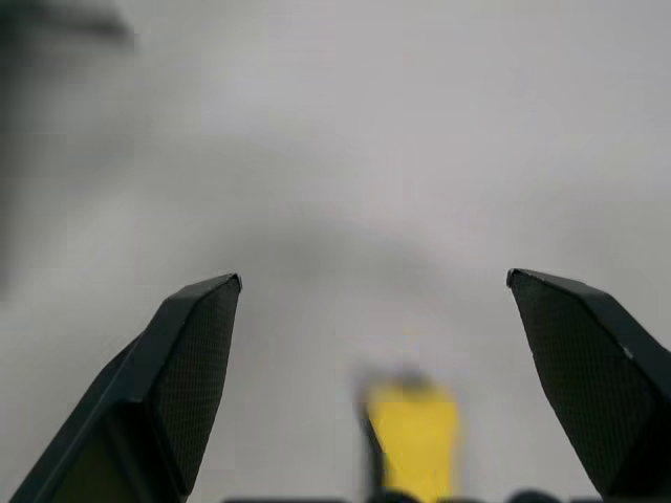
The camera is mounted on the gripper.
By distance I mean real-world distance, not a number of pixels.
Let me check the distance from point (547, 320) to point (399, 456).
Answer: ~103 millimeters
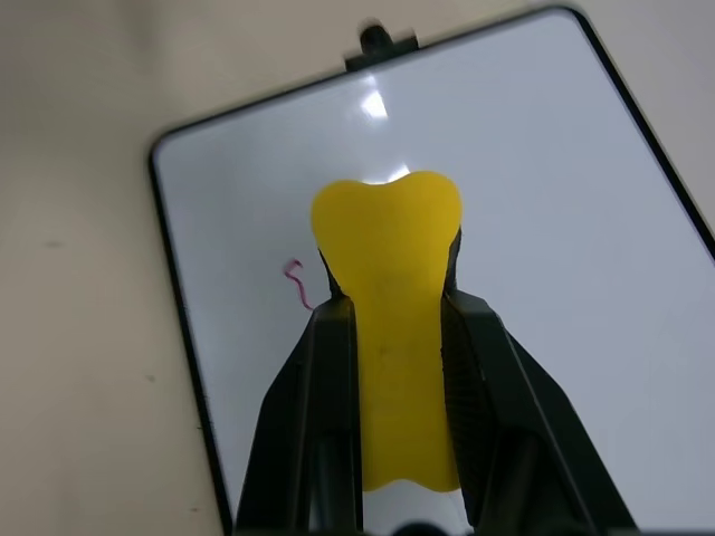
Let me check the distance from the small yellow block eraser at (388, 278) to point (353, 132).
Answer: ~100 millimeters
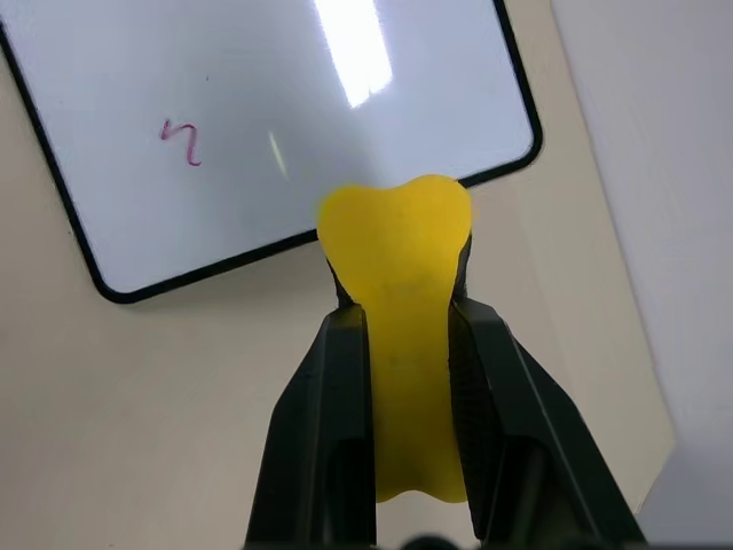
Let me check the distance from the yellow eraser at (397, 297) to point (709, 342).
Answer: ~376 millimeters
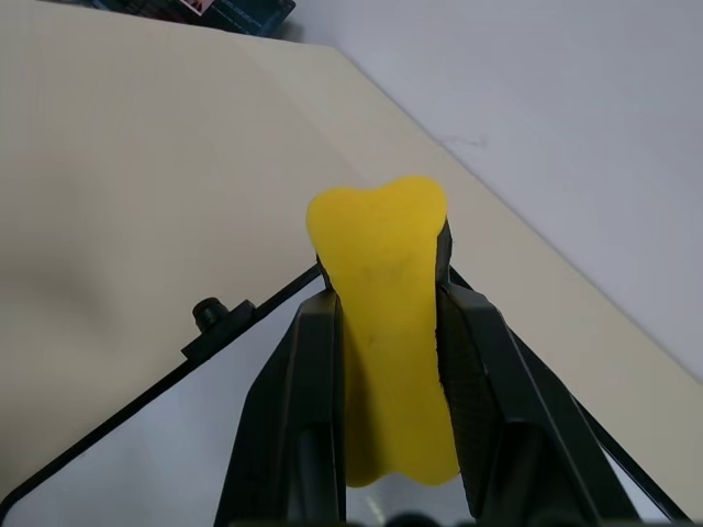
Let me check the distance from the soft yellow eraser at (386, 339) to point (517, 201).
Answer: ~536 millimeters
